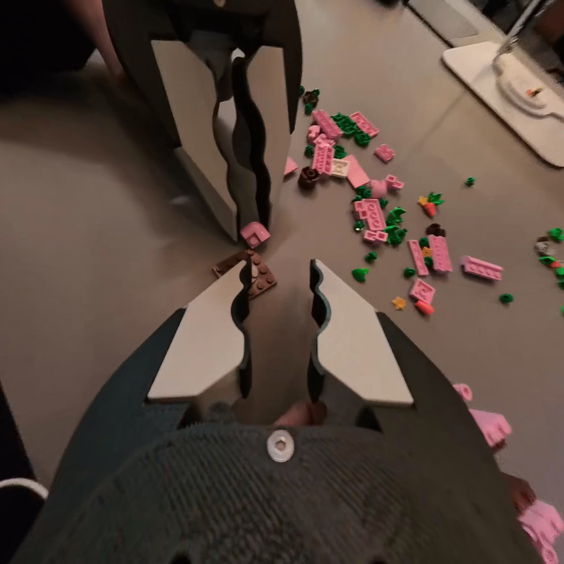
How far is the point at (60,314) from me, looking through this camera, in centimetres? A rough figure will do.
=> Roughly 13 centimeters
How far is the point at (249,193) from me, looking through this camera, in centimetres? A rough figure will do.
=> Roughly 19 centimeters
How far is the point at (128,360) from me, looking through this camera, in centimetres? A rough figure will do.
=> Roughly 7 centimeters
How far is the point at (498,358) from me, looking through this camera, in centimetres? A rough figure will do.
=> Roughly 18 centimeters
How far is the point at (172,174) from me, looking through this camera, in centimetres? A rough figure will do.
=> Roughly 18 centimeters
How far is the point at (206,39) from me, looking through this camera, in centimetres? A rough figure will do.
=> Roughly 12 centimeters
